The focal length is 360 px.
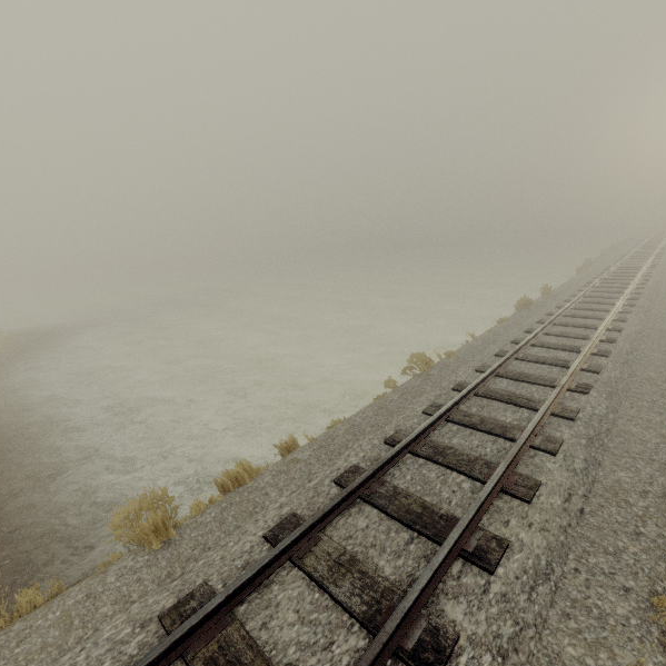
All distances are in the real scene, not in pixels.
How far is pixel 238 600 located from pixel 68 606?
2176 mm

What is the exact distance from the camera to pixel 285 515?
5243 mm

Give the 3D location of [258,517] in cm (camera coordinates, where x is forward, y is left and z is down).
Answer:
(534, 112, 276)

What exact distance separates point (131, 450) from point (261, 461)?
338 centimetres

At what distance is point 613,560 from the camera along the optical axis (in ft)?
14.5

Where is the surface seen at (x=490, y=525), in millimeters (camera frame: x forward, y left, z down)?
(4854, -2101, 2567)

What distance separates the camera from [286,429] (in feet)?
30.9

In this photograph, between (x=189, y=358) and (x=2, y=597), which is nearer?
(x=2, y=597)

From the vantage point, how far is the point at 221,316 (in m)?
23.6

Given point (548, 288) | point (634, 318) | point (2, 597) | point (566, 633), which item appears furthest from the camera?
point (548, 288)

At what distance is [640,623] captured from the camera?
3.77 meters

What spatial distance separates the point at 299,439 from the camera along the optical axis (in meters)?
8.93

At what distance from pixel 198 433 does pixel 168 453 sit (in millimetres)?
987

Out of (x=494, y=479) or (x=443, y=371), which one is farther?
(x=443, y=371)

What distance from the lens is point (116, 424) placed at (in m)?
10.00

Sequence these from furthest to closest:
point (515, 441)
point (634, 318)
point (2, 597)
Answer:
point (634, 318) → point (515, 441) → point (2, 597)

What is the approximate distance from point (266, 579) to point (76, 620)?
7.23 ft

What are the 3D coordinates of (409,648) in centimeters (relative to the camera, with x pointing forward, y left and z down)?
(346, -72, 300)

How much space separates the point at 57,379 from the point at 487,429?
50.5 ft

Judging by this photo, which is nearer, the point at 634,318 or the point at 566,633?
the point at 566,633

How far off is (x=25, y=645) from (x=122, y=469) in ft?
14.1

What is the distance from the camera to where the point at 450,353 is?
11.4 meters
